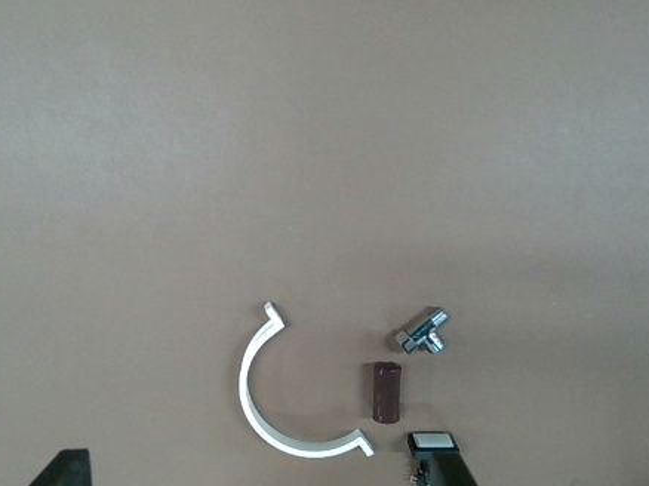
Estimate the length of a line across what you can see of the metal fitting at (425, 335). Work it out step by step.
True size ≈ 5.8 cm
Edges: (405, 351), (448, 318)
Apparent size = √((448 - 405)² + (351 - 318)²) = 54 px
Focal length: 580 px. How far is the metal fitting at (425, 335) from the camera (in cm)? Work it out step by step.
Distance from the camera = focal length × true size / apparent size = 580 × 5.8 / 54 = 62.3 cm
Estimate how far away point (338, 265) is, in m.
0.616
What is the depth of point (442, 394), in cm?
63.9
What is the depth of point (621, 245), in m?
0.623
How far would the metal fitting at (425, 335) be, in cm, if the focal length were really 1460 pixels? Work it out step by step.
Distance from the camera = focal length × true size / apparent size = 1460 × 5.8 / 54 = 156.8 cm
